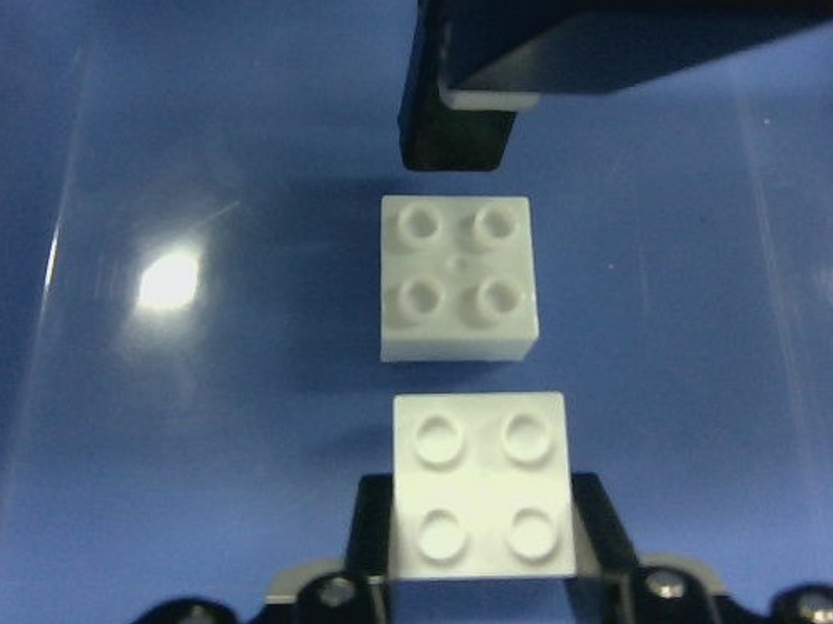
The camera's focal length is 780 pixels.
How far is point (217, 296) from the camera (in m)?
0.177
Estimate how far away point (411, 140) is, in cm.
15.8
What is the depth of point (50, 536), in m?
0.156
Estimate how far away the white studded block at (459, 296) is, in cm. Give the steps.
True span ≈ 3.4 cm
Opposite edges: (459, 197), (459, 359)
Apparent span = 359 - 197 = 162 px
Depth = focal length · true span / apparent span = 780 · 3.4 / 162 = 16.4 cm
